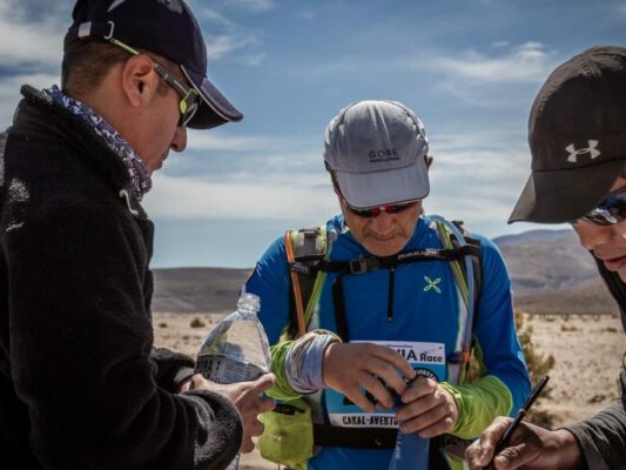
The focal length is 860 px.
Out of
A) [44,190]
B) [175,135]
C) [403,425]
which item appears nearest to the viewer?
[44,190]

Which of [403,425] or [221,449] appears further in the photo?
[403,425]

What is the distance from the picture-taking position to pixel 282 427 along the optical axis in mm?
2991

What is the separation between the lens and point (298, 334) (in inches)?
122

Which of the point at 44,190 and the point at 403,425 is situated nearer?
the point at 44,190

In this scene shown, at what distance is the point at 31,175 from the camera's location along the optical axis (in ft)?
6.08

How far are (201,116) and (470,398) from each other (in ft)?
4.19

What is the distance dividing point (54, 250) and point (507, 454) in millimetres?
1503

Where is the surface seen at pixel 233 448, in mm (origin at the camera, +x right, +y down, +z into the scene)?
(-192, 513, 2078)

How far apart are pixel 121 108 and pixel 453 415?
144cm

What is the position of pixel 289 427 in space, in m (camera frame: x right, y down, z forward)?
(-0.08, 0.67, 2.99)

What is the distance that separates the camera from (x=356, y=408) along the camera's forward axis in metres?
3.00

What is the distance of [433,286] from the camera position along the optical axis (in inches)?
122

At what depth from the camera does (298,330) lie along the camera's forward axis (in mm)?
3097

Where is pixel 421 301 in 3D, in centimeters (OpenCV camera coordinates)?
(39, 24, 308)

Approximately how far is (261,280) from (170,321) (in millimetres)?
38409

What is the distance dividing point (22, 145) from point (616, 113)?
143 cm

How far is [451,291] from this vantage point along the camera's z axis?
121 inches

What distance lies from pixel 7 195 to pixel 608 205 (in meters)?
1.48

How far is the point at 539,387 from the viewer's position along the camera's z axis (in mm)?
2493

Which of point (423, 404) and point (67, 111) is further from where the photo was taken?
point (423, 404)

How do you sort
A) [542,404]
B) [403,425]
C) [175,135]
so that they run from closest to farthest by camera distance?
[175,135] → [403,425] → [542,404]

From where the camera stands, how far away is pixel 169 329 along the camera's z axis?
32628 millimetres
